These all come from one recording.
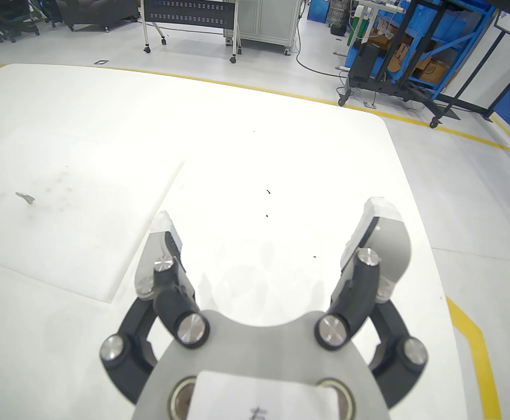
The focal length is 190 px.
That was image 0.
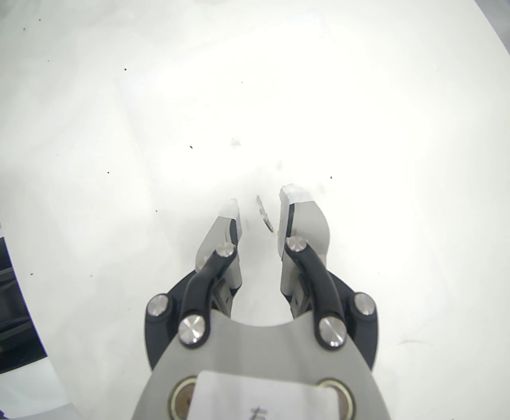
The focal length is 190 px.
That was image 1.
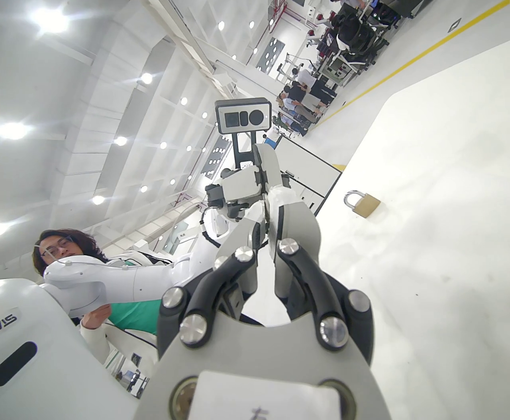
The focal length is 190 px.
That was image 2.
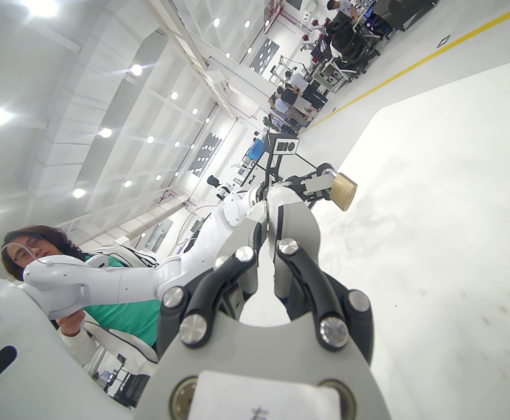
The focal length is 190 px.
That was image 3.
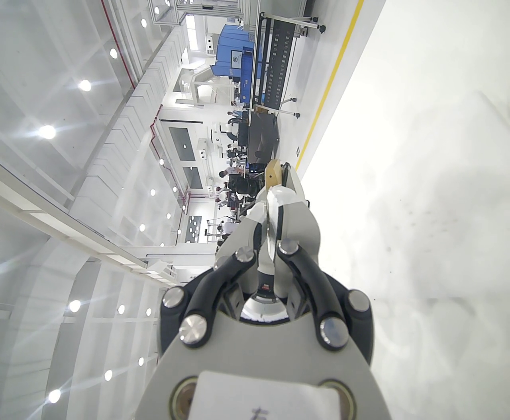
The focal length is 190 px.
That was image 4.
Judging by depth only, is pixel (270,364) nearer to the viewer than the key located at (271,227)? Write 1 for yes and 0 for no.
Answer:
1
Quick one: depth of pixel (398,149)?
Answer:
28cm
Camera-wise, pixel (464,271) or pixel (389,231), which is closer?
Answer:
Pixel (464,271)
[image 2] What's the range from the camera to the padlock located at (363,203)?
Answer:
36cm
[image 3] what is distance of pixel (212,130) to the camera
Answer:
572cm
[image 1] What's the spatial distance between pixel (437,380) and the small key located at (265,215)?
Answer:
22cm
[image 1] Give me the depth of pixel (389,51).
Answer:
17cm
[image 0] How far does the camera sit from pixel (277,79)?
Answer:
207cm
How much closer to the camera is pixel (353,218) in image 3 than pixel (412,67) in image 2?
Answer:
156cm
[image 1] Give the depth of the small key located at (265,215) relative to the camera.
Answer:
15cm
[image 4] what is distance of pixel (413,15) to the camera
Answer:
25cm
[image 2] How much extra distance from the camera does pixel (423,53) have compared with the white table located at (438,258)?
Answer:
167cm
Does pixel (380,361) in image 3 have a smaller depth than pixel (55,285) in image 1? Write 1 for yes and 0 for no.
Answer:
0
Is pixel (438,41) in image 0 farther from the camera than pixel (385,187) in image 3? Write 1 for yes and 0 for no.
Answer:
1
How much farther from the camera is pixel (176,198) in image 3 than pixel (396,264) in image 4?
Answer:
573cm
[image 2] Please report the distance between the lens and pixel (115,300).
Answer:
47cm
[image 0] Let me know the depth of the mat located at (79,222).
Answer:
21cm
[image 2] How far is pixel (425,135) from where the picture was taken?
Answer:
33cm
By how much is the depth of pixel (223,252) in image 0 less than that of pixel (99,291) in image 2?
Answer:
24cm
